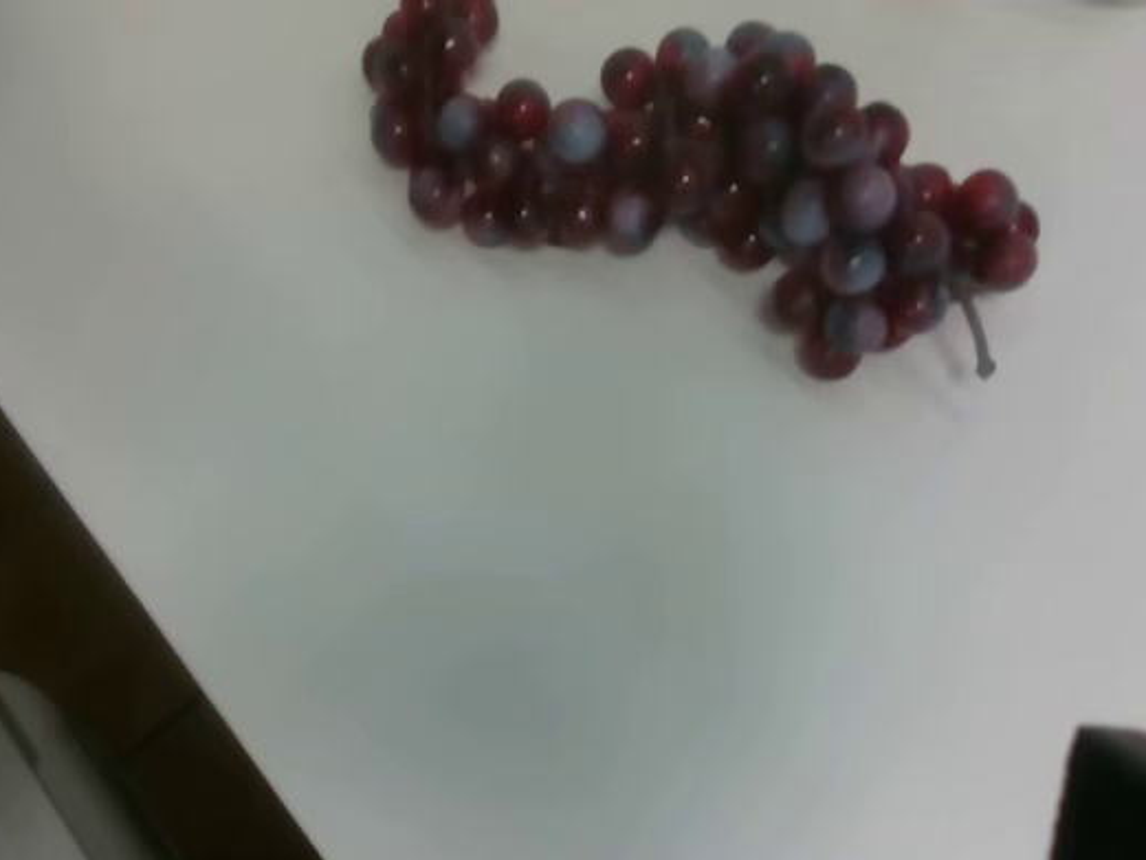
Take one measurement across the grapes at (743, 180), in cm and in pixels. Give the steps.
True span ≈ 22.0 cm
Edge pixels: (374, 37), (1018, 287)
Apparent span = √((1018 − 374)² + (287 − 37)²) = 691 px
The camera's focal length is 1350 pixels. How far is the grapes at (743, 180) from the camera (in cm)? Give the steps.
Depth = focal length × true span / apparent span = 1350 × 22.0 / 691 = 43.0 cm
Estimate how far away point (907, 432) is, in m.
0.39
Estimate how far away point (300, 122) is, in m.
0.45
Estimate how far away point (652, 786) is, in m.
0.35
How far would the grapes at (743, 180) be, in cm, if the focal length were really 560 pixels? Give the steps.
Depth = focal length × true span / apparent span = 560 × 22.0 / 691 = 17.8 cm
